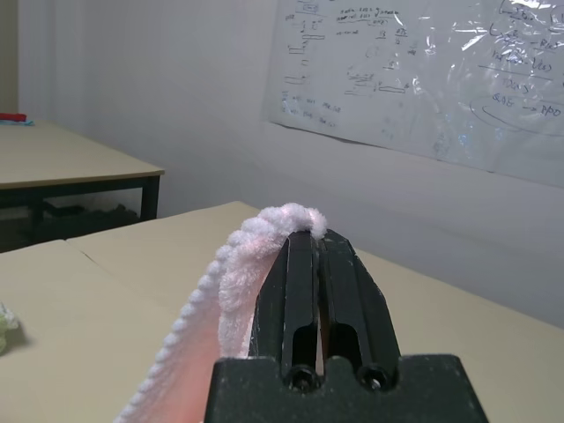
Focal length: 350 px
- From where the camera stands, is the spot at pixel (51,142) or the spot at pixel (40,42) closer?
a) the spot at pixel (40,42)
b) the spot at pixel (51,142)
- b
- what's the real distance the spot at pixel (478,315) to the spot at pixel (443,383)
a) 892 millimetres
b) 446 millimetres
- a
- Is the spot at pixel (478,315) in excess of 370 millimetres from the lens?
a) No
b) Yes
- b
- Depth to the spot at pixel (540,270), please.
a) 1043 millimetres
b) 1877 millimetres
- a
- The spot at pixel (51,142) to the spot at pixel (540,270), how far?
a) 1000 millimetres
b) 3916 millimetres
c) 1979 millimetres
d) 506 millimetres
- c
